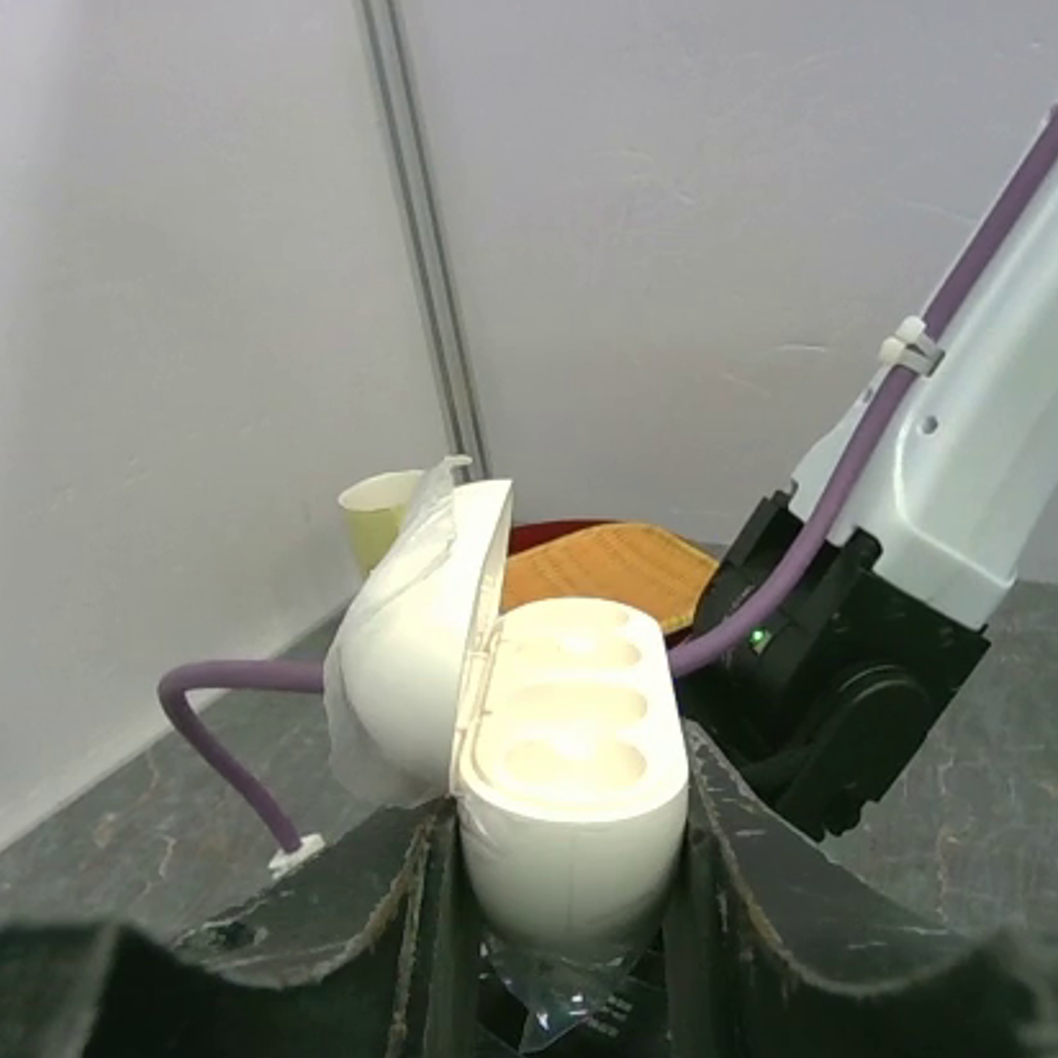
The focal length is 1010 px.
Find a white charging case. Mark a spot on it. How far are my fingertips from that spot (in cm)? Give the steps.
Where the fingertips would meet: at (578, 746), depth ≈ 14.9 cm
White charging case: at (537, 712), depth ≈ 11.2 cm
Ahead = object depth − fingertip depth = 11.2 − 14.9 = -3.7 cm
Right of the fingertips ≈ -0.4 cm
Down from the fingertips ≈ -0.8 cm
Total distance = √(ahead² + right² + down²) = √((-3.7)² + (-0.4)² + (-0.8)²) = 3.8 cm
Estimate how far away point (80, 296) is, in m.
0.69
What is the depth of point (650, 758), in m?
0.10
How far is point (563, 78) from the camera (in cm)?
81.6
